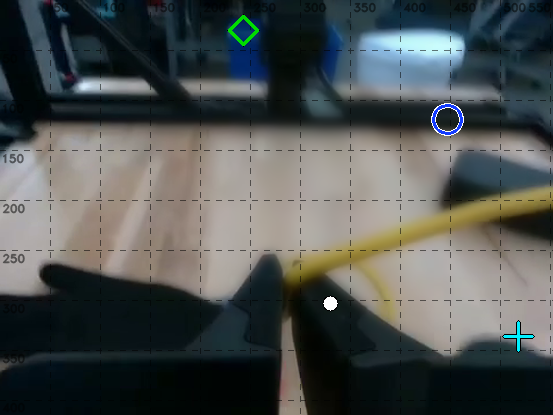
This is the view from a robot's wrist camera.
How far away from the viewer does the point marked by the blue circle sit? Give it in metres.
~0.55 m

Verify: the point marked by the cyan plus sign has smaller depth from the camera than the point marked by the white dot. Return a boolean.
false

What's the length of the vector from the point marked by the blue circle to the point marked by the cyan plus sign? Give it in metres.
~0.36 m

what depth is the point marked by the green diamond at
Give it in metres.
~1.75 m

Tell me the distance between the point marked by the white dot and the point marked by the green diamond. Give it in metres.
~1.88 m

